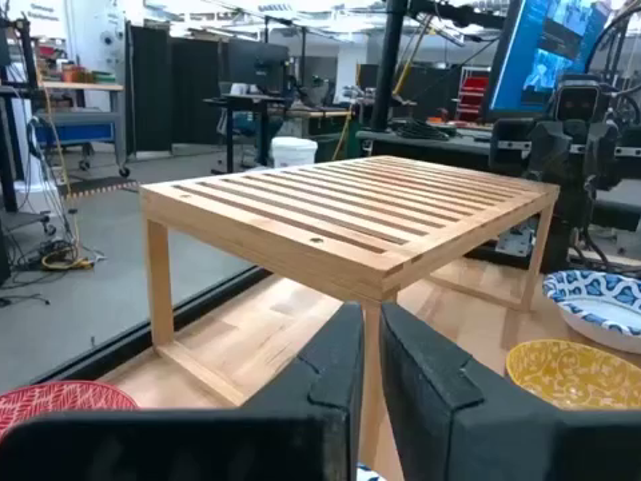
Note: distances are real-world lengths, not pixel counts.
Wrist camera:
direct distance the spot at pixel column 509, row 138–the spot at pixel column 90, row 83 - 4861 millimeters
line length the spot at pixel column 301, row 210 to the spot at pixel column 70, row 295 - 2327 millimeters
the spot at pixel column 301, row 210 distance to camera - 328 millimeters
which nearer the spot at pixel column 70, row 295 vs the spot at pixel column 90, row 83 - The spot at pixel column 70, row 295
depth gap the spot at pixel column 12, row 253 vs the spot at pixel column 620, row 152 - 2230 millimeters
